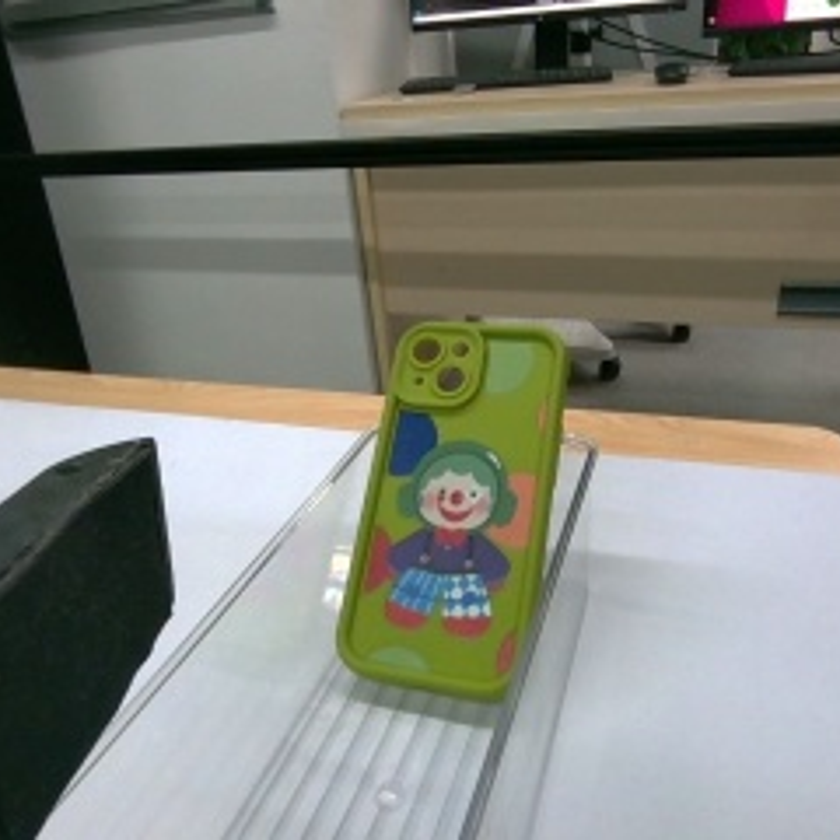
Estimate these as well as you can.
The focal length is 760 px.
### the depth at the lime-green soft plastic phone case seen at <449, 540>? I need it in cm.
29.8 centimetres

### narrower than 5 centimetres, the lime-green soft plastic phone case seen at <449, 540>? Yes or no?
no

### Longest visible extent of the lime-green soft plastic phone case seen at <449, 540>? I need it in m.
0.150 metres

